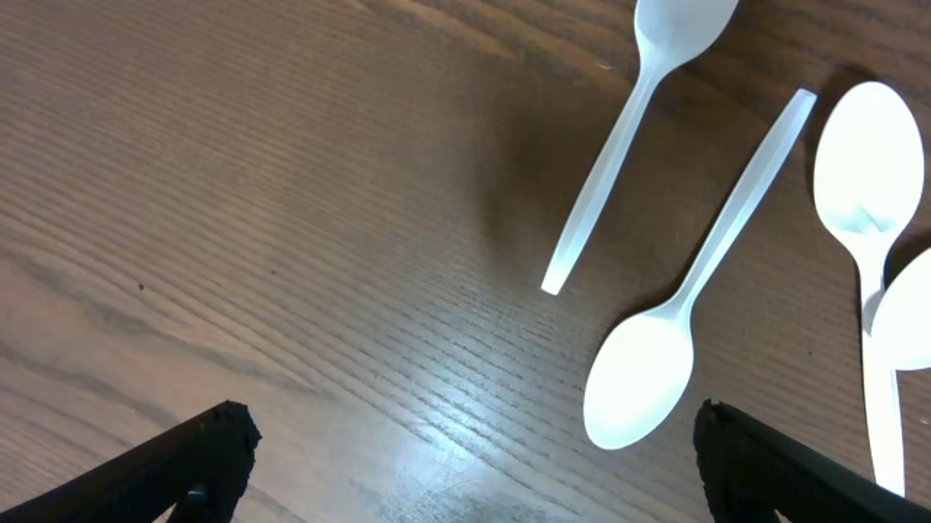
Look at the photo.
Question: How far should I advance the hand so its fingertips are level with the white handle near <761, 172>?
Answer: In the pointing direction, the distance still to close between the jaws and the white handle near <761, 172> is 12.1 cm.

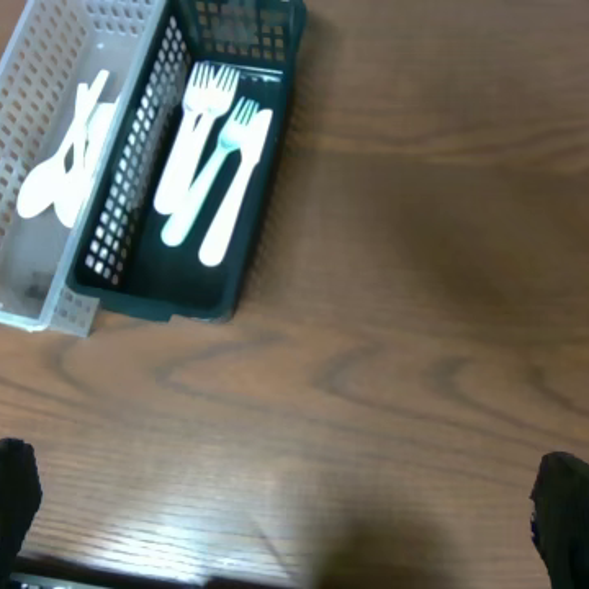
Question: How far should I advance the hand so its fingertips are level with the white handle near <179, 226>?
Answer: In the pointing direction, the distance still to close between the jaws and the white handle near <179, 226> is 39.3 cm.

